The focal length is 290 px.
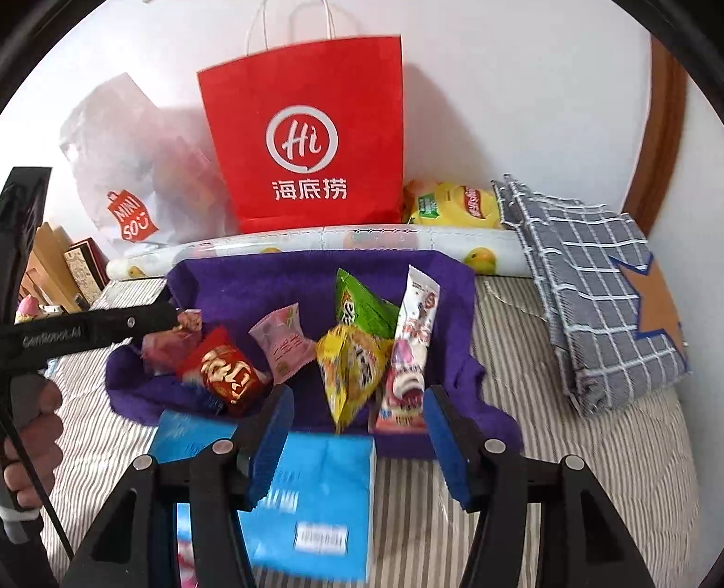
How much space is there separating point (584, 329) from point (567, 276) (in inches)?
2.32

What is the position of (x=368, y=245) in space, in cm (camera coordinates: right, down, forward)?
(0.8, -5.4, 32.2)

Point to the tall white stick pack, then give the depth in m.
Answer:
(412, 339), 0.202 m

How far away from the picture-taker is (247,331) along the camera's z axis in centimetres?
28.3

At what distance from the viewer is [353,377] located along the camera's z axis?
172 mm

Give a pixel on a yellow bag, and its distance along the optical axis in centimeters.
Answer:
(456, 206), 37.9 centimeters

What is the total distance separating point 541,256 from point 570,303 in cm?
6.0

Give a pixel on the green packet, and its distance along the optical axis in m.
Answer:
(363, 306), 0.234 m

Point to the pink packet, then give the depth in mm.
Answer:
(286,342), 239 mm

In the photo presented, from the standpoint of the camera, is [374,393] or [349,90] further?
[349,90]

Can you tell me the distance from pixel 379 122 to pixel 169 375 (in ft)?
1.101

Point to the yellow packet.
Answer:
[349, 367]

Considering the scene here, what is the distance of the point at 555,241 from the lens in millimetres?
264

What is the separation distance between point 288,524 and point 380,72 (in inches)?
14.13

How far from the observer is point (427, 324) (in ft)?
0.691

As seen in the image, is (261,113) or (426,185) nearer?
(261,113)

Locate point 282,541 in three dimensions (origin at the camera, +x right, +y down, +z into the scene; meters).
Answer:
(-0.041, 0.126, 0.102)

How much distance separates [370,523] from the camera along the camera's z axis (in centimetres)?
11.4

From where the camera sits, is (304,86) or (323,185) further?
(323,185)

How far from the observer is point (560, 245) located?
0.889 feet

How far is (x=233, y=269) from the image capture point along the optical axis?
1.096 ft

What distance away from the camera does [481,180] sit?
40.8cm

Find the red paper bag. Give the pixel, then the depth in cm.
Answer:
(307, 143), 29.1 cm
